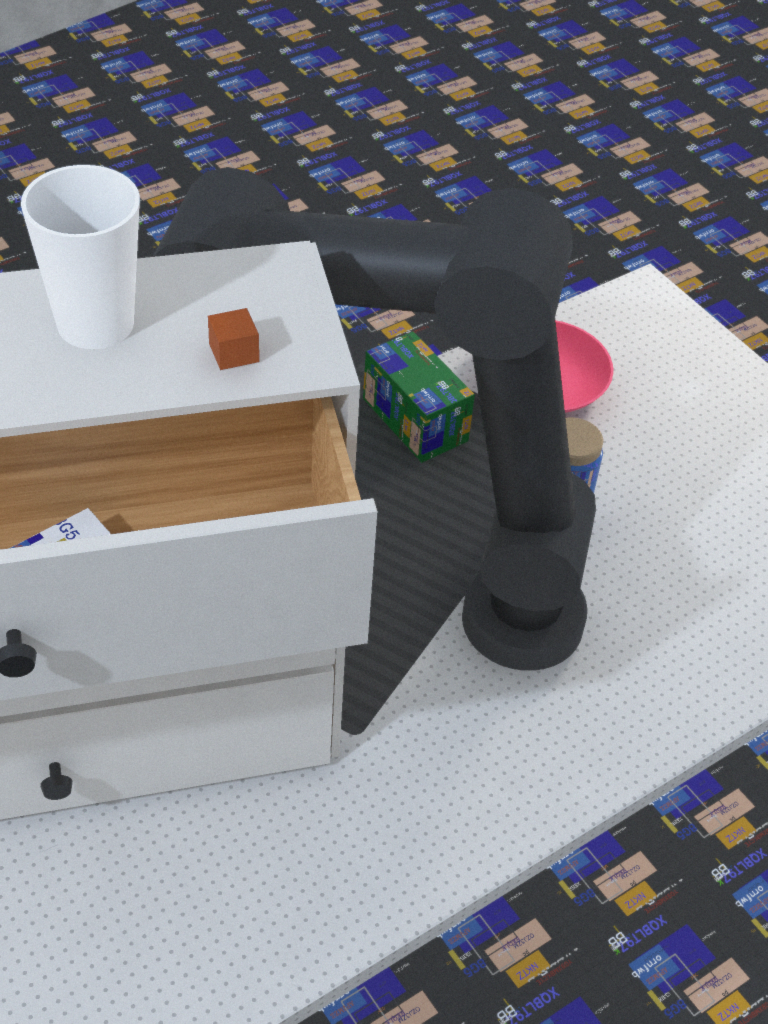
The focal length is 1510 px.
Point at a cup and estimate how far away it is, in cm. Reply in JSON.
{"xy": [89, 261], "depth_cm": 101.1}
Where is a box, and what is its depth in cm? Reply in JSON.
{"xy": [418, 396], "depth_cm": 166.3}
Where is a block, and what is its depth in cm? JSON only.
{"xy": [233, 338], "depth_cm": 105.6}
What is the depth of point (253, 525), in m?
0.994
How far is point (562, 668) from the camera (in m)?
1.525
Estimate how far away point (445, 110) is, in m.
3.760
